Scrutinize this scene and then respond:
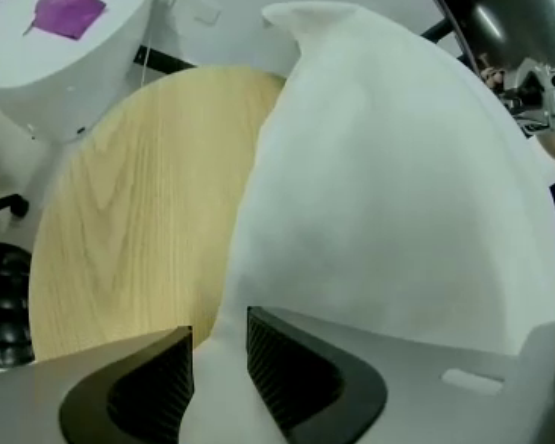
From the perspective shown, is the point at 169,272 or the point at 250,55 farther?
the point at 250,55

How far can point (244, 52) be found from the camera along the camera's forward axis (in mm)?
893

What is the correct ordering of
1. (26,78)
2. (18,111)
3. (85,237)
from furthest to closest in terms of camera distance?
(18,111) > (26,78) > (85,237)

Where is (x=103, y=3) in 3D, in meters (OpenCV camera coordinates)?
(-0.409, -0.570, 0.322)

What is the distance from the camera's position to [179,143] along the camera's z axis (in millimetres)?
183

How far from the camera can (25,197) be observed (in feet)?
1.552

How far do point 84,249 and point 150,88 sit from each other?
0.162m

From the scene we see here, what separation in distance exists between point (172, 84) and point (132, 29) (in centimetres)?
56.1

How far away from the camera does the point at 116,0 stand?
13.68 inches

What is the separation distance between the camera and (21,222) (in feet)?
1.509

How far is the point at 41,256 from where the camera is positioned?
0.103 metres

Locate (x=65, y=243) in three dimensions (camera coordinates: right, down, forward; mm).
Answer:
(-143, 18, 115)

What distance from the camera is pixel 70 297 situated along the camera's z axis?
111 mm

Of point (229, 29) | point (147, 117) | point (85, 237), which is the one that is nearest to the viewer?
point (85, 237)

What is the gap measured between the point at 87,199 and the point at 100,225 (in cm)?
2.3

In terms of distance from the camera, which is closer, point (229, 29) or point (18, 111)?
point (18, 111)

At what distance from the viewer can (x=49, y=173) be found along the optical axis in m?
0.540

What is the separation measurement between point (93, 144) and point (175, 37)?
101.0cm

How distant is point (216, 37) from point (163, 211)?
1.029m

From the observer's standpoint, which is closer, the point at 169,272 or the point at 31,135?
the point at 169,272

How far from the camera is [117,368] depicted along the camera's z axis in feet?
0.188

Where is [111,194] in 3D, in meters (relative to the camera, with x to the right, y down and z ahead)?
(-0.123, -0.019, 0.141)

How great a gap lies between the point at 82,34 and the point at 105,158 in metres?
0.524
